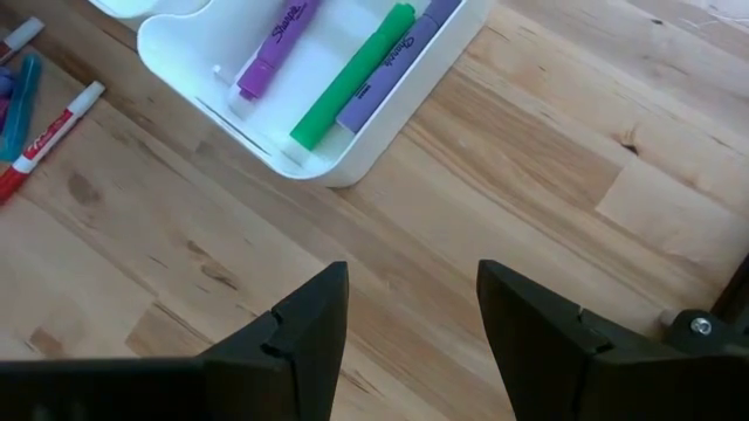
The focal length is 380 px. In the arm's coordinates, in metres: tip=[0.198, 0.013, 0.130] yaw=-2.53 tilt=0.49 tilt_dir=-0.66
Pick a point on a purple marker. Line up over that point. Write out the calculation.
Purple marker: pixel (269, 64)
Going straight down, the gripper lands at: (433, 262)
Gap right in the picture ≈ -0.112 m
Gap up in the picture ≈ 0.137 m
Picture right, in the arm's axes = (cos(yaw), sin(yaw)) = (cos(-2.53), sin(-2.53)) = (-0.819, -0.574)
Picture up, in the arm's axes = (-sin(yaw), cos(yaw)) = (0.574, -0.819)
Move = gap right * picture right + gap up * picture up = -0.112 * (-0.819, -0.574) + 0.137 * (0.574, -0.819) = (0.170, -0.048) m
New position = tip + move = (0.198, 0.013) + (0.170, -0.048) = (0.368, -0.035) m
Length of the move = sqrt(0.170^2 + (-0.048)^2) = 0.177 m
Lined up to begin with (within 0.02 m)? 0.177 >= 0.02, so no
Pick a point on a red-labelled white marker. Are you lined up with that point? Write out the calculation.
Red-labelled white marker: pixel (16, 173)
Going straight down, the gripper lands at: (433, 262)
Gap right in the picture ≈ -0.312 m
Gap up in the picture ≈ 0.065 m
Picture right, in the arm's axes = (cos(yaw), sin(yaw)) = (cos(-2.53), sin(-2.53)) = (-0.819, -0.574)
Picture up, in the arm's axes = (-sin(yaw), cos(yaw)) = (0.574, -0.819)
Move = gap right * picture right + gap up * picture up = -0.312 * (-0.819, -0.574) + 0.065 * (0.574, -0.819) = (0.293, 0.126) m
New position = tip + move = (0.198, 0.013) + (0.293, 0.126) = (0.491, 0.139) m
Length of the move = sqrt(0.293^2 + 0.126^2) = 0.319 m
Lined up (within 0.02 m)? 0.319 >= 0.02, so no
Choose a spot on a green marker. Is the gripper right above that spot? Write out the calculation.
Green marker: pixel (310, 130)
Going straight down, the gripper lands at: (433, 262)
Gap right in the picture ≈ -0.080 m
Gap up in the picture ≈ 0.086 m
Picture right, in the arm's axes = (cos(yaw), sin(yaw)) = (cos(-2.53), sin(-2.53)) = (-0.819, -0.574)
Picture up, in the arm's axes = (-sin(yaw), cos(yaw)) = (0.574, -0.819)
Move = gap right * picture right + gap up * picture up = -0.080 * (-0.819, -0.574) + 0.086 * (0.574, -0.819) = (0.115, -0.025) m
New position = tip + move = (0.198, 0.013) + (0.115, -0.025) = (0.313, -0.012) m
Length of the move = sqrt(0.115^2 + (-0.025)^2) = 0.118 m
Lined up (within 0.02 m)? 0.118 >= 0.02, so no
